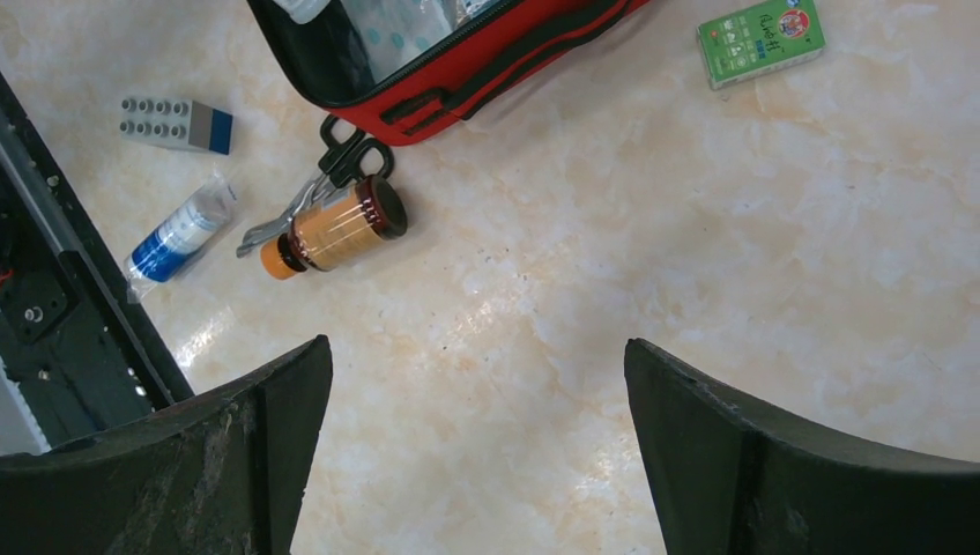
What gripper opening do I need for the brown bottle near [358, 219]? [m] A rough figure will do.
About 0.04 metres across.

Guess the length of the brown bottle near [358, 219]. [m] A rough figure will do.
That's around 0.10 metres.

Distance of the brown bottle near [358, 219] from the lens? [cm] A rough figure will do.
About 31 centimetres from the camera.

